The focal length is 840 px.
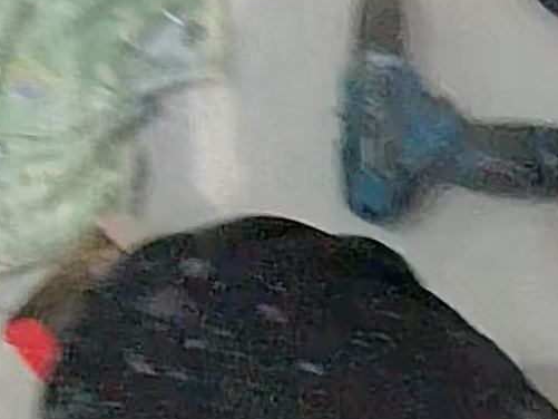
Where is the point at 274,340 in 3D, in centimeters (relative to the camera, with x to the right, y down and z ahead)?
(-0.2, 5.4, 35.0)

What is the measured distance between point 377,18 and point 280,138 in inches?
4.94

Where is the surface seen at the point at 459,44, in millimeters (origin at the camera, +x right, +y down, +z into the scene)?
(149, -138, 713)

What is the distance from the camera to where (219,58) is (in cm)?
69.3

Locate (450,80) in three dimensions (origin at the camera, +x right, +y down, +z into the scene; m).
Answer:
(0.143, -0.109, 0.722)

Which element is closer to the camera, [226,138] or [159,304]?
[159,304]

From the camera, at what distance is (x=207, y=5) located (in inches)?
27.29

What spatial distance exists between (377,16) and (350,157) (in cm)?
10.8

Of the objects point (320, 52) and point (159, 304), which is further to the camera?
point (320, 52)

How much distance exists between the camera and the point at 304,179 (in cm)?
69.1

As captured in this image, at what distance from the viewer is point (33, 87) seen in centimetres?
69.6

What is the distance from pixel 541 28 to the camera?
0.687m

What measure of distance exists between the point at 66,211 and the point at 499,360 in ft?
1.391

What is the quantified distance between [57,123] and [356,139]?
0.253 metres

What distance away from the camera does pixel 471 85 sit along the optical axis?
2.361 ft

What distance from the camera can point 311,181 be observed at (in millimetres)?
691

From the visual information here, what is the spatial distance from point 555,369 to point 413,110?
0.768 ft

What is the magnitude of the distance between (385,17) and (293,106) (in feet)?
0.353

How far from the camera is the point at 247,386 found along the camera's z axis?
0.345m

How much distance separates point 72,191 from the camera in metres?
0.688
